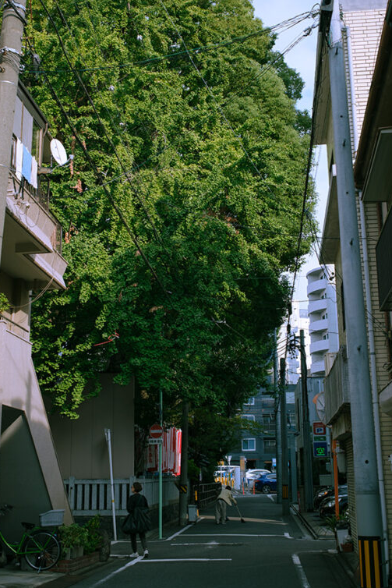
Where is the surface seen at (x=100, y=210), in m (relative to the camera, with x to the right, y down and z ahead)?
(-2.74, -2.38, 20.60)

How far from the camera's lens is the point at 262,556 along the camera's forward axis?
55.5ft

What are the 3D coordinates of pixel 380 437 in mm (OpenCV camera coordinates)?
(3410, 2633, 13593)

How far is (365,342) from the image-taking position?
7944 millimetres

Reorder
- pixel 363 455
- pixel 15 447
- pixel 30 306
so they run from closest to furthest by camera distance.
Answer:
pixel 363 455 → pixel 15 447 → pixel 30 306

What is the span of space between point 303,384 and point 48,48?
728 inches

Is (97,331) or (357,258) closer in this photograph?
(357,258)

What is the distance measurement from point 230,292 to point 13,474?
998 centimetres

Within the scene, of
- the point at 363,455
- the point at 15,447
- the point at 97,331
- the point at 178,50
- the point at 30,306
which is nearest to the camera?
the point at 363,455

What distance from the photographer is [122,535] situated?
22.3 metres

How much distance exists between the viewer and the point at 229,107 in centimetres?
2737

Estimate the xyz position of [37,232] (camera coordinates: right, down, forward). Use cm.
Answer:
(-324, -125, 1470)

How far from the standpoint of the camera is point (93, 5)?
2373cm

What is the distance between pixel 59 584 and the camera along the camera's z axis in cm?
1288

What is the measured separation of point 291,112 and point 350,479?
627 inches

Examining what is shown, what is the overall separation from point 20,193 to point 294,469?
133ft

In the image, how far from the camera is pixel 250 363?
2783cm

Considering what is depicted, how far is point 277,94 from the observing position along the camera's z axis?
95.9ft

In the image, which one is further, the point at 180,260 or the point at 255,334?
the point at 255,334

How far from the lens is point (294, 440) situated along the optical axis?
61.8 meters

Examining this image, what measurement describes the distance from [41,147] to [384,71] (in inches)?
362

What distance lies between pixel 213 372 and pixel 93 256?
31.8ft

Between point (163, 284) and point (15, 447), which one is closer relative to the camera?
point (15, 447)
